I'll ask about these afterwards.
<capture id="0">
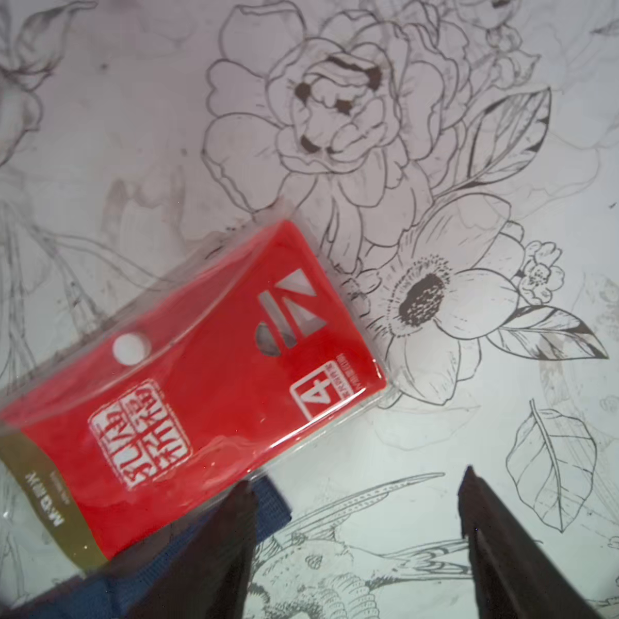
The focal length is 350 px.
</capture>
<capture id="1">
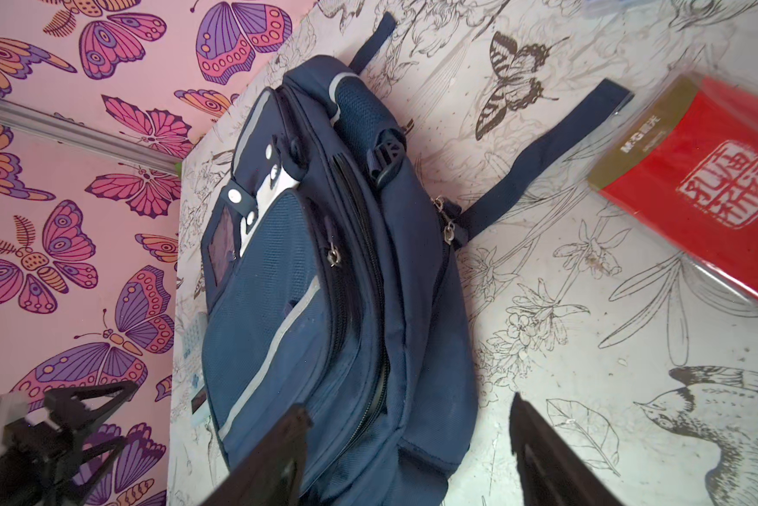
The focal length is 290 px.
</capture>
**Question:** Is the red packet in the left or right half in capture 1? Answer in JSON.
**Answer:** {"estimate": "right"}

